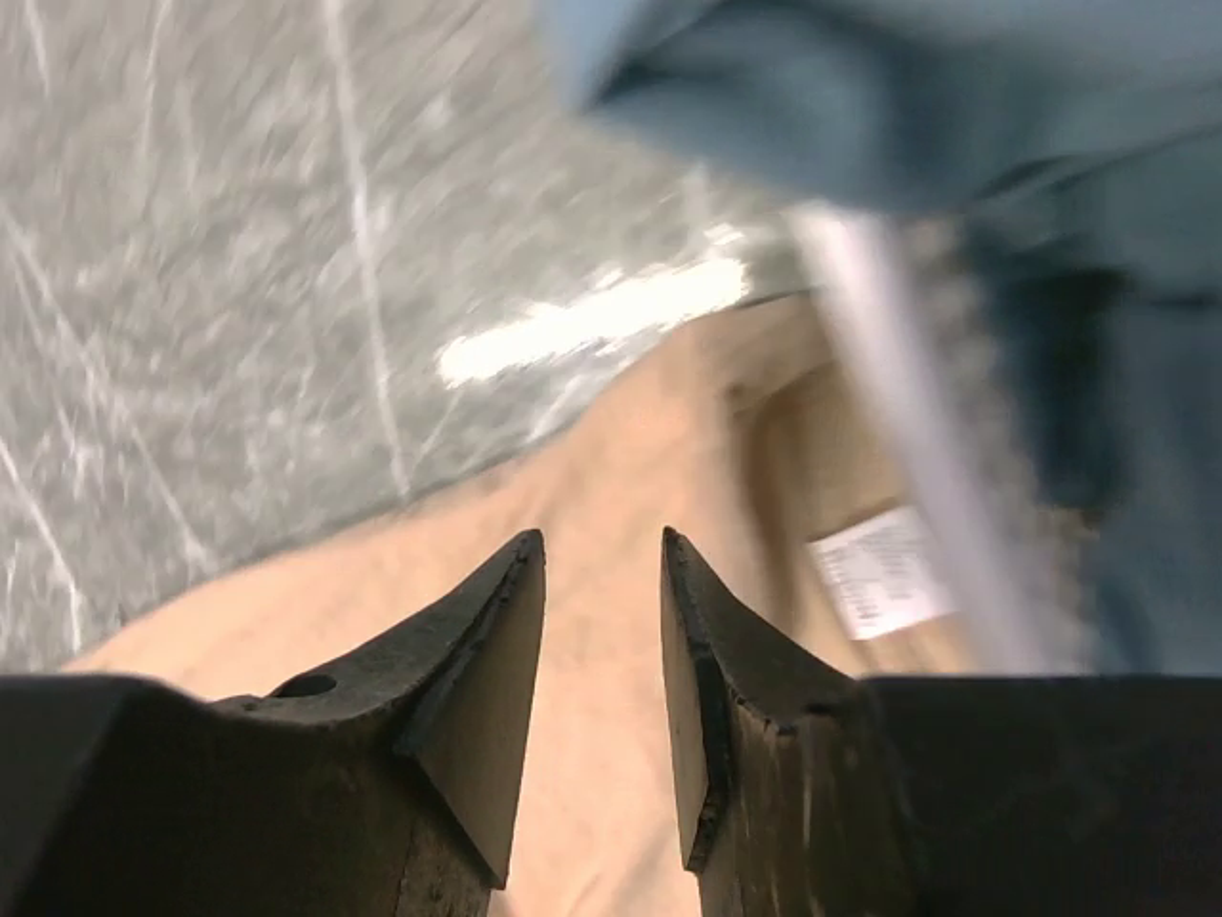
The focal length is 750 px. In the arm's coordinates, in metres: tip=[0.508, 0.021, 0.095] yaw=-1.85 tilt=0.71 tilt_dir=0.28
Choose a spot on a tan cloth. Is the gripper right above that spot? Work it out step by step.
Tan cloth: at (732, 440)
Going straight down, the gripper lands at: (724, 447)
Error right in the image ≈ 0.003 m
Error up in the image ≈ 0.002 m
Image right, in the arm's axes = (cos(yaw), sin(yaw)) = (cos(-1.85), sin(-1.85)) = (-0.276, -0.961)
Image up, in the arm's axes = (-sin(yaw), cos(yaw)) = (0.961, -0.276)
Move = error right · image right + error up · image up = 0.003 · (-0.276, -0.961) + 0.002 · (0.961, -0.276) = (0.001, -0.003) m
New position = tip + move = (0.508, 0.021) + (0.001, -0.003) = (0.509, 0.018) m
Distance to move = √(0.001² + (-0.003)²) = 0.003 m
Lined up (within 0.02 m)? 0.003 < 0.02, so yes
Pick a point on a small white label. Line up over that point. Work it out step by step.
Small white label: at (875, 568)
Going straight down, the gripper lands at: (724, 447)
Error right in the image ≈ 0.045 m
Error up in the image ≈ -0.031 m
Image right, in the arm's axes = (cos(yaw), sin(yaw)) = (cos(-1.85), sin(-1.85)) = (-0.276, -0.961)
Image up, in the arm's axes = (-sin(yaw), cos(yaw)) = (0.961, -0.276)
Move = error right · image right + error up · image up = 0.045 · (-0.276, -0.961) + (-0.031) · (0.961, -0.276) = (-0.042, -0.035) m
New position = tip + move = (0.508, 0.021) + (-0.042, -0.035) = (0.466, -0.014) m
Distance to move = √((-0.042)² + (-0.035)²) = 0.055 m
Lined up before the move (within 0.02 m)? 0.055 ≥ 0.02, so no
